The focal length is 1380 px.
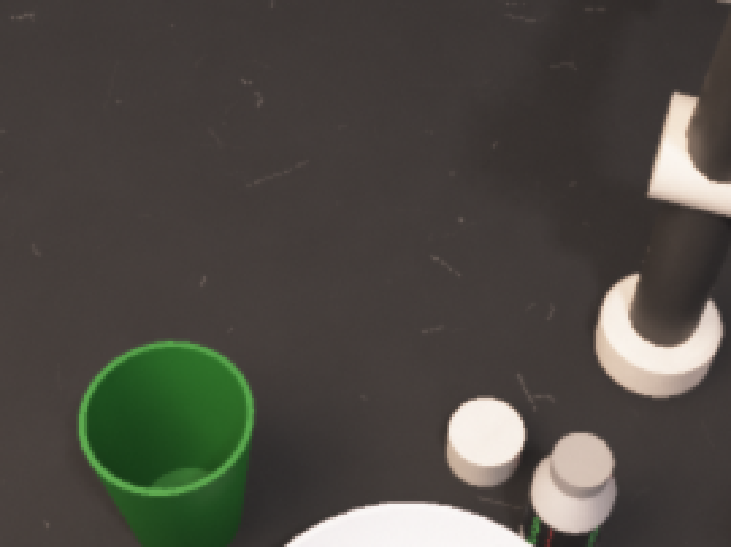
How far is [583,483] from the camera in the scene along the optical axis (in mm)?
677

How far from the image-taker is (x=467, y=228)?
34.82 inches

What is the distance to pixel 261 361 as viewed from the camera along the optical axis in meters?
0.827

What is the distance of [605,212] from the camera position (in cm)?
89.3

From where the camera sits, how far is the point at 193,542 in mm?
722

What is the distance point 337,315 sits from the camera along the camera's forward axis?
846 mm

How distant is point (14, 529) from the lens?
765mm

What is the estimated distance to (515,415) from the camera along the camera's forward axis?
0.779 metres

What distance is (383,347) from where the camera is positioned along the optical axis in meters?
0.833
